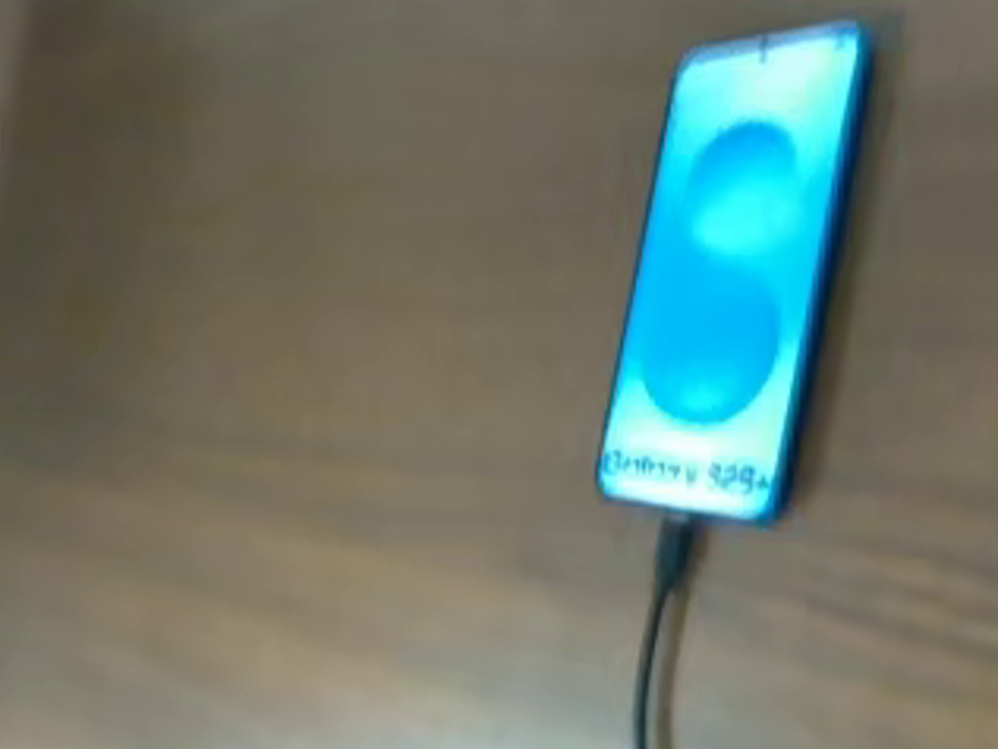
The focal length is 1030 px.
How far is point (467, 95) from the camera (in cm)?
45.3
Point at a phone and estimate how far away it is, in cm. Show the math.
Position in the image: (735, 272)
Opposite edges: (686, 510), (781, 31)
Span in the image = sqrt((781 - 686)**2 + (510 - 31)**2) = 488 px
Physical span ~ 16.2 cm
Distance from the camera = focal length * physical span / span in the image = 1030 * 16.2 / 488 = 34.2 cm
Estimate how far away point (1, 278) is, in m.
0.777
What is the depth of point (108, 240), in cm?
66.5
